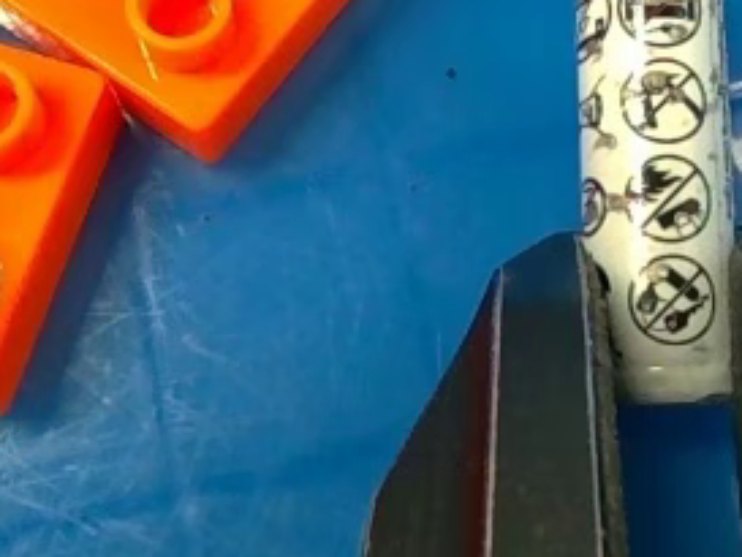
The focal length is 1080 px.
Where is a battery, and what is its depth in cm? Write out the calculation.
Pixel: (653, 82)
Endpoints: (582, 143), (726, 138)
Apparent size = √((726 - 582)² + (143 - 138)²) = 144 px
Actual size ≈ 1.3 cm
Depth = focal length × actual size / apparent size = 1080 × 1.3 / 144 = 9.8 cm
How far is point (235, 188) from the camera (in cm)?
10.7
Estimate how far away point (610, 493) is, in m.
0.066
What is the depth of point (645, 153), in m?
0.097
